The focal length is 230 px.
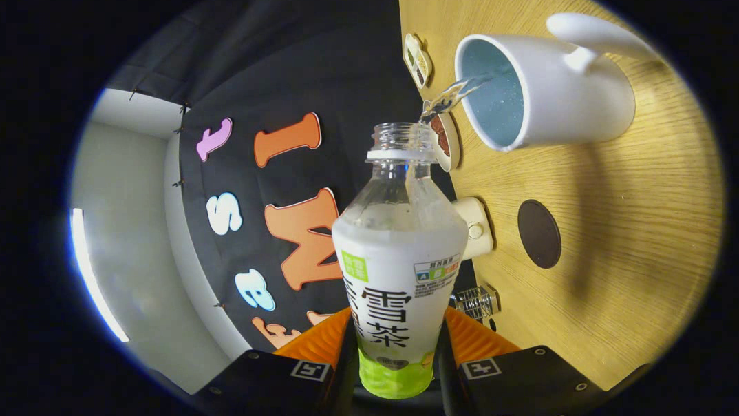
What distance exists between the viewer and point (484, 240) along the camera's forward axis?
35.6 centimetres

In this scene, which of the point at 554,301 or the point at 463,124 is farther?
the point at 463,124

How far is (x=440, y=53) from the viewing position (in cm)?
34.5

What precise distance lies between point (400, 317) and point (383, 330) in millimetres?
14

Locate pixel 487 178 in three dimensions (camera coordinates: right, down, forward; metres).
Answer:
(0.193, -0.057, 0.333)

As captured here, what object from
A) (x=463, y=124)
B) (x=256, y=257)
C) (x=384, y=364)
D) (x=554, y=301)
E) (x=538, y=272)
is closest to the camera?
(x=384, y=364)

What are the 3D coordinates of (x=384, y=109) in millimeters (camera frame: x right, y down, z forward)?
(41, -356, 652)

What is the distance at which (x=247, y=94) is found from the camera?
0.772m

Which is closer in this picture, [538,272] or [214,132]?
[538,272]

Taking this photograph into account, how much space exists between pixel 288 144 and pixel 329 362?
30.51 inches

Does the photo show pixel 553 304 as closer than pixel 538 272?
Yes

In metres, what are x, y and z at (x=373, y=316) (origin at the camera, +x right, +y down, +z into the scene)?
(0.000, 0.054, 0.088)

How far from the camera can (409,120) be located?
0.637m

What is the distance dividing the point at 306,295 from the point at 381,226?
2.587 ft

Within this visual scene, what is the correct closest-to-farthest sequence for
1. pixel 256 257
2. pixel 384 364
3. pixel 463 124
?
pixel 384 364, pixel 463 124, pixel 256 257

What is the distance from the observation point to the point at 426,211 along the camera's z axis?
8.2 centimetres

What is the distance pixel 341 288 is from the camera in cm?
70.8

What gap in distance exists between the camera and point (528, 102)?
5.9 centimetres

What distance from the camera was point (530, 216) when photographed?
8.70 inches

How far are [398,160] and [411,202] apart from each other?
0.066ft

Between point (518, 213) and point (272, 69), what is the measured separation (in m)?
1.068

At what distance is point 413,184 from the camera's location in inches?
3.45

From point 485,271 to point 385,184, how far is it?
47.6 cm
